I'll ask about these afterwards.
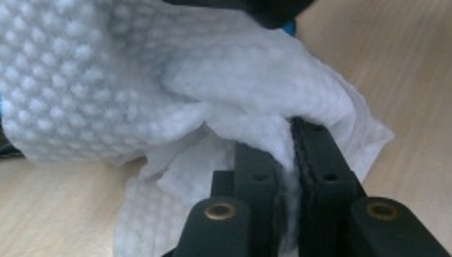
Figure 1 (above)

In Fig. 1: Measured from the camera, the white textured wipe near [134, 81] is 6.8 cm away.
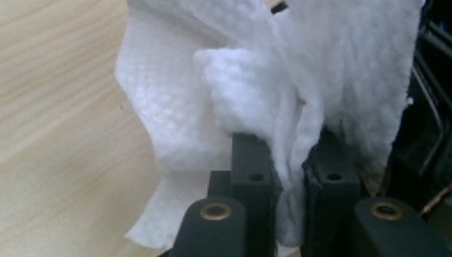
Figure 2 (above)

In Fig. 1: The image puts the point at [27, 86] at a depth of 6.2 cm.
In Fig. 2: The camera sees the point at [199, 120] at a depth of 11.5 cm.
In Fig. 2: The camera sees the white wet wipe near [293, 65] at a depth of 9.7 cm.
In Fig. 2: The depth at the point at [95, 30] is 22.2 cm.
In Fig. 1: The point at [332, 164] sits 6.9 cm from the camera.
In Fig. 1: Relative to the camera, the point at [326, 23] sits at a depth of 14.5 cm.
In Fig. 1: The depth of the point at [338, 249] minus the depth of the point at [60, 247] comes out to -3.5 cm.
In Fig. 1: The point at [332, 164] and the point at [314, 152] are 0.6 cm apart.
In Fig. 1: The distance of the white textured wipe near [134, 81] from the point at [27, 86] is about 1.7 cm.
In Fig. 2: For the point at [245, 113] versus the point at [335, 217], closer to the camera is the point at [335, 217].
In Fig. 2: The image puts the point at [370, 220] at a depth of 6.5 cm.
